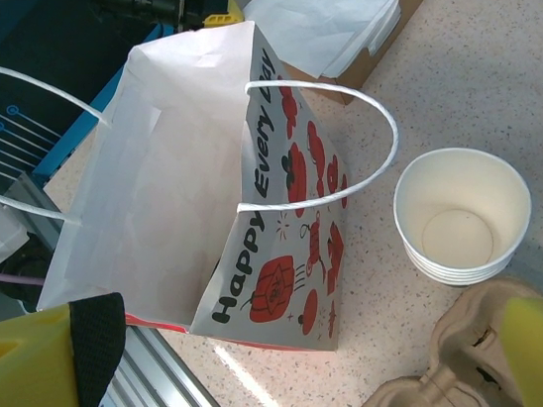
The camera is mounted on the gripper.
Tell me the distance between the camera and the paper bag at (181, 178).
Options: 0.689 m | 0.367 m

0.367 m

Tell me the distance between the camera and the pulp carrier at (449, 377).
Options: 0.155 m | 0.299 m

0.299 m

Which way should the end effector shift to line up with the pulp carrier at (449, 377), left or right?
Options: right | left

right

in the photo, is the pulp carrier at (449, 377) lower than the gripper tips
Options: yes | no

yes

